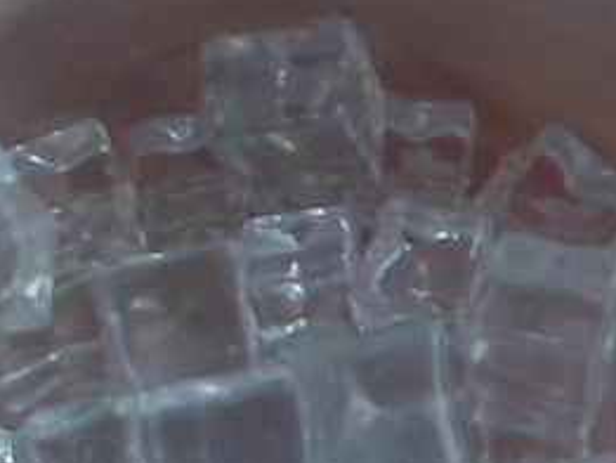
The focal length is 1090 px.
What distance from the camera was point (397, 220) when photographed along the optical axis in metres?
0.174

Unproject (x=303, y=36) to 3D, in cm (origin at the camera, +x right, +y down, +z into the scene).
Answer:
(-0.1, -2.9, 16.3)

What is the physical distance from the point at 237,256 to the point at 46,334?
3.3 cm

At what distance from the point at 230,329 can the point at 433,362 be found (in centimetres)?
3.2

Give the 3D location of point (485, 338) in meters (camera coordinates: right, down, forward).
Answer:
(0.027, 0.017, 0.168)

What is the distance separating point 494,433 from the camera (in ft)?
0.552

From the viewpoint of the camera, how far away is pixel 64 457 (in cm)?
16.6

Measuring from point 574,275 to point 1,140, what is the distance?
3.61 inches

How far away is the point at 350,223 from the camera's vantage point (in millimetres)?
175

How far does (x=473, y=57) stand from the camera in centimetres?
16.3

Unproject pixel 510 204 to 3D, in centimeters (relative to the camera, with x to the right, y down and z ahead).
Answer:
(3.3, -0.4, 17.7)

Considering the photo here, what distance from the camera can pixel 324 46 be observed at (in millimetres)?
163

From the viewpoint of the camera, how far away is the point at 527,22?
0.148 meters

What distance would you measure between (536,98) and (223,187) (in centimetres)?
5.2

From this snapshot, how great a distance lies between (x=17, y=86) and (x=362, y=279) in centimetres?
6.1

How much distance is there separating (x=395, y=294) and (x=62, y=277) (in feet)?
0.174

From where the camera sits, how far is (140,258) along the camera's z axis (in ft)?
0.572

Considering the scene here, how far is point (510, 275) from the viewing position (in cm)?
16.9
